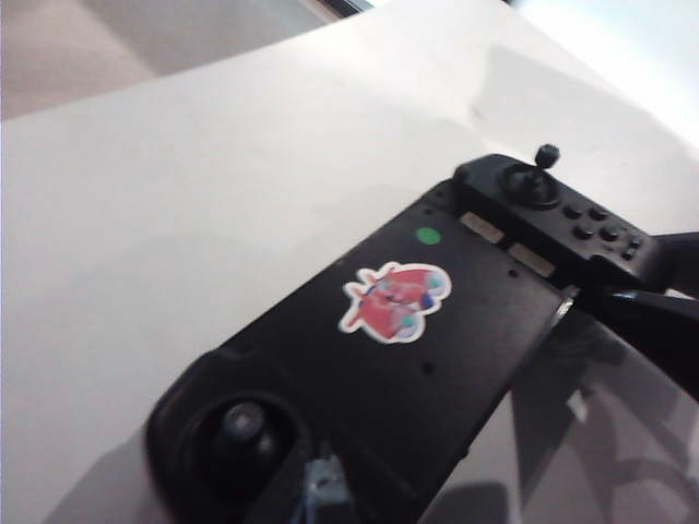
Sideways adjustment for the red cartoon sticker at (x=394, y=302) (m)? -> 0.022 right
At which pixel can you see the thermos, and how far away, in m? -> No thermos in this image
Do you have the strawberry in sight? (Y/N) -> N
